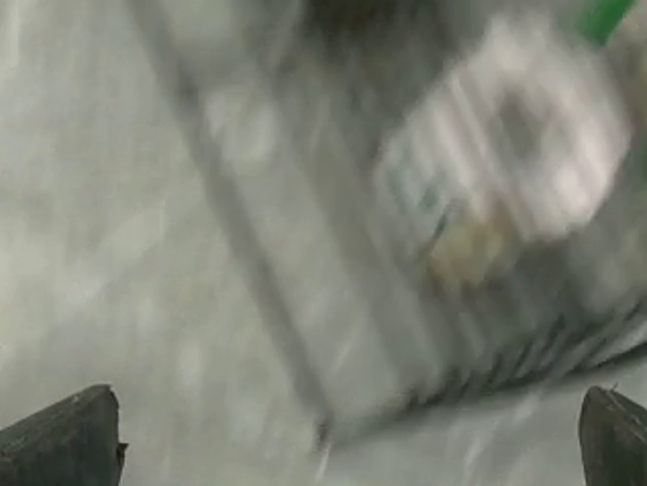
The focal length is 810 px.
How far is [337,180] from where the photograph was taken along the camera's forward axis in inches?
18.95

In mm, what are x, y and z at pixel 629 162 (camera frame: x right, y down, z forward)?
(198, -52, 511)

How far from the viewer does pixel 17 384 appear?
40.5 cm

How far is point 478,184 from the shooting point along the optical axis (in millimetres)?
384

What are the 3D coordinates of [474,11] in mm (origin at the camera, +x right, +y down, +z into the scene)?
(100, -151, 534)

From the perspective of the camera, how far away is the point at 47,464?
11.8 cm

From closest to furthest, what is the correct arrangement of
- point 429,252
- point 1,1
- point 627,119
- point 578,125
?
point 578,125 → point 429,252 → point 1,1 → point 627,119

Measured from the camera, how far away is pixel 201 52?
18.89 inches

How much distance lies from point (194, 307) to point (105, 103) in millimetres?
123

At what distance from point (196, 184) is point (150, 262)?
0.052m

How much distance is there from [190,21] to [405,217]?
17.7 cm

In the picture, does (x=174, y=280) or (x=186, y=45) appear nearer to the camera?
(x=174, y=280)

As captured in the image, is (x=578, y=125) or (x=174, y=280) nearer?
(x=578, y=125)

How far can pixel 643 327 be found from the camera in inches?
20.16

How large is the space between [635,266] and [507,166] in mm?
184

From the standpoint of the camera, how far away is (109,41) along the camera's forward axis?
1.531ft

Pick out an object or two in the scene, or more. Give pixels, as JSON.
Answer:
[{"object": "black wire rack", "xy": [323, 231]}]

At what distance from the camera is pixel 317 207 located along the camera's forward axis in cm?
47.4
